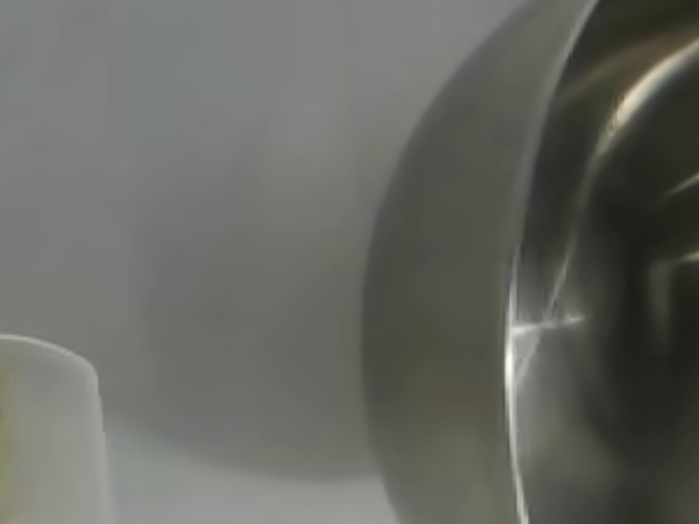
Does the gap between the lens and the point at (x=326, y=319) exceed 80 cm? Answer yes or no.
No.
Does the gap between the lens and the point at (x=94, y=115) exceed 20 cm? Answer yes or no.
Yes.
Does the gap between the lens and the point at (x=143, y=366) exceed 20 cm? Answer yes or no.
Yes.
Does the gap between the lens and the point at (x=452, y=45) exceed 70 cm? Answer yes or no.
No.
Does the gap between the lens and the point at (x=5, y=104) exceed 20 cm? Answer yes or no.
Yes.
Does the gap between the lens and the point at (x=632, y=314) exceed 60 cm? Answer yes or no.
No.
